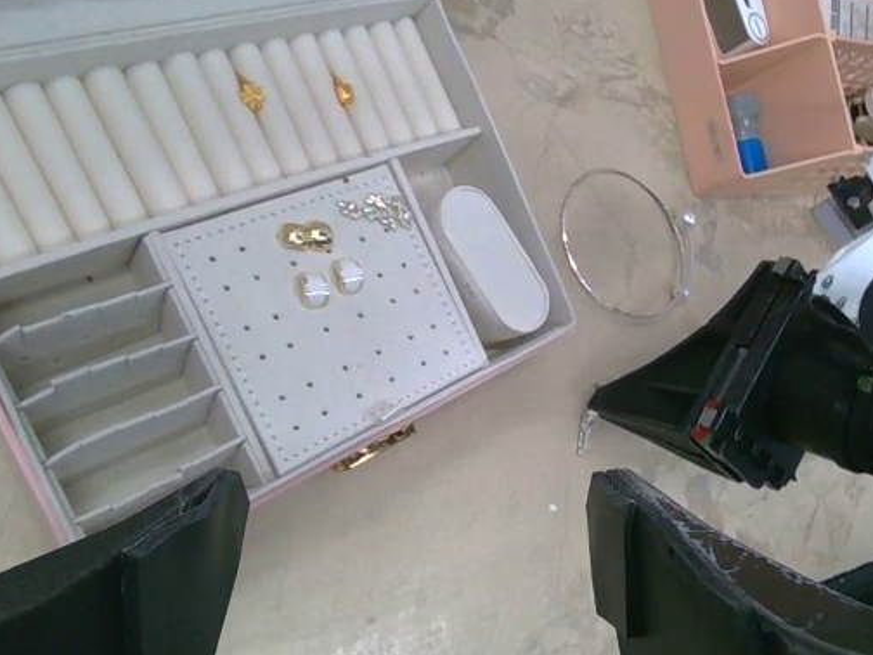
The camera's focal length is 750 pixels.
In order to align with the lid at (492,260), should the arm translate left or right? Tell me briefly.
Right!
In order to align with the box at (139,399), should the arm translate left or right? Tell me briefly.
Left!
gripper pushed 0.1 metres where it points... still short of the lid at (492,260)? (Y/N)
Y
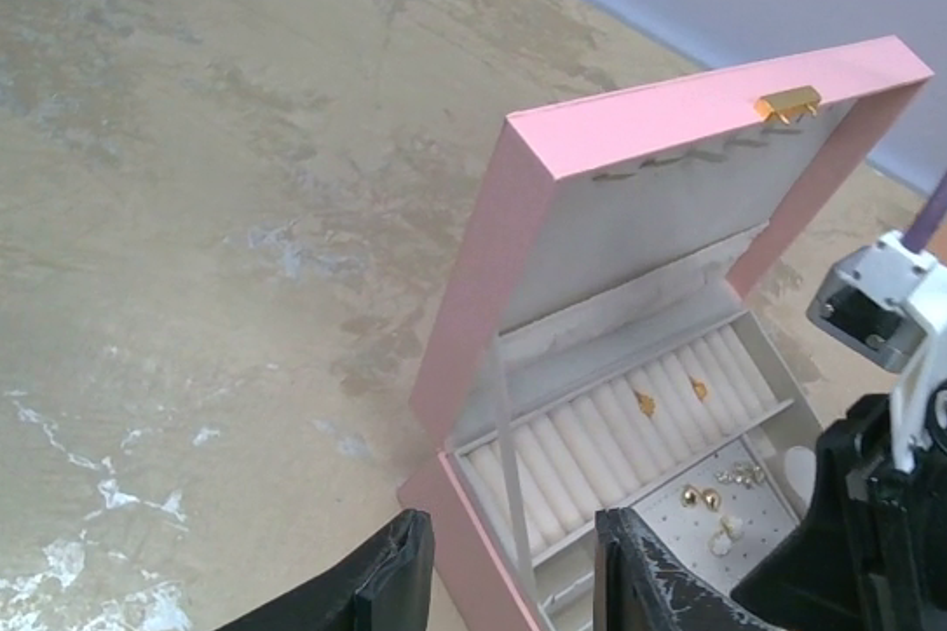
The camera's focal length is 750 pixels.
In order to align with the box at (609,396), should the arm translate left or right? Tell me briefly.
Right!
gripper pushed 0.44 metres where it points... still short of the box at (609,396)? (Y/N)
N
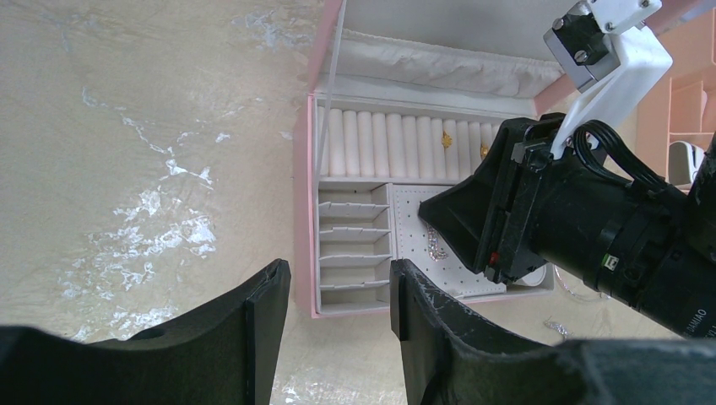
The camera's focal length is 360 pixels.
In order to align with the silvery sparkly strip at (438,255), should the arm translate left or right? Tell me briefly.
Right!
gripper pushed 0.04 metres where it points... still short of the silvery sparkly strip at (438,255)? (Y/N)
Y
